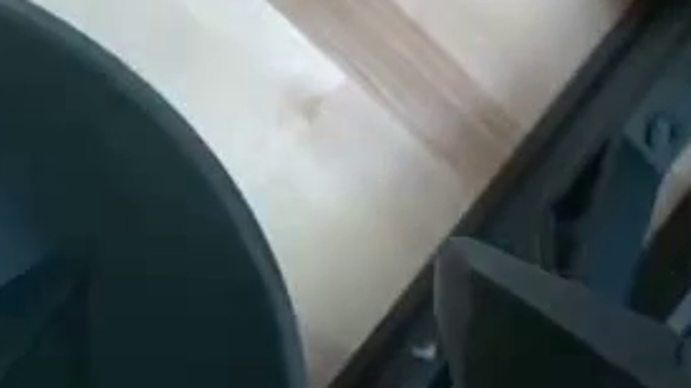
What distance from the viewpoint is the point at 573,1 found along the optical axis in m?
0.219

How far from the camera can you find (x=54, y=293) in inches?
3.32

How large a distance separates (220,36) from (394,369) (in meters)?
0.091

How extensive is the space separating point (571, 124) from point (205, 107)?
9.2cm

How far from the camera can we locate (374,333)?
0.218m

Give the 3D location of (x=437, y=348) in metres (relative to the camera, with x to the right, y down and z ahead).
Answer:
(0.020, 0.036, 0.204)

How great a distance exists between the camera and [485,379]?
0.322 ft

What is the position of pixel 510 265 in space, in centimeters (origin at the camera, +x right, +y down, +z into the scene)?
(1.8, 0.8, 10.1)

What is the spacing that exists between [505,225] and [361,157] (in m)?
0.038

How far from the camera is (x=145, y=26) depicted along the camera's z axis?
0.172 metres

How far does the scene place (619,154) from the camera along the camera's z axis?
203 millimetres

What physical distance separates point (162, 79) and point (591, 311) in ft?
0.378

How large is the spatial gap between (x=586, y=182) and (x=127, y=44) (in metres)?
0.112

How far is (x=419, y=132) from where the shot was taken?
210 millimetres

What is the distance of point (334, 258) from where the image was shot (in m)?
0.209

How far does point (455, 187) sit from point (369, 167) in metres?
0.025

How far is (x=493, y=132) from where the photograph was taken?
0.720 feet

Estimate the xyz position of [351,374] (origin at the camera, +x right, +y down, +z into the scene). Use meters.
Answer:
(0.000, 0.045, 0.215)
